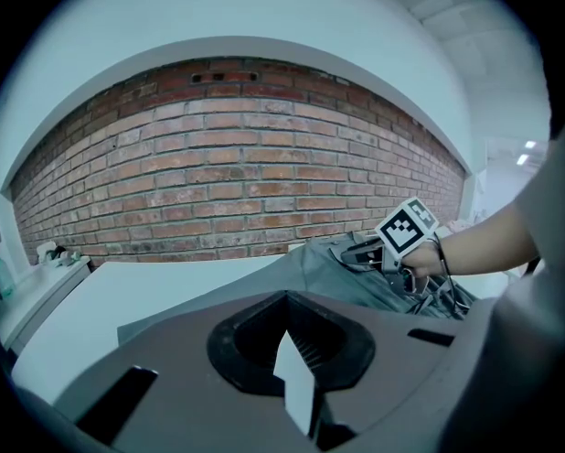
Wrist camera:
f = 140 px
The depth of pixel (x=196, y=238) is 0.455 m.
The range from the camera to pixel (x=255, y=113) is 0.376 m.
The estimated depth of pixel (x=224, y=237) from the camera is 0.483 m.
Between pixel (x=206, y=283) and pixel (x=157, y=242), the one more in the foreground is pixel (x=206, y=283).
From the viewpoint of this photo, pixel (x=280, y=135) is 0.422 m away.
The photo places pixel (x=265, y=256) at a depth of 0.458 m.
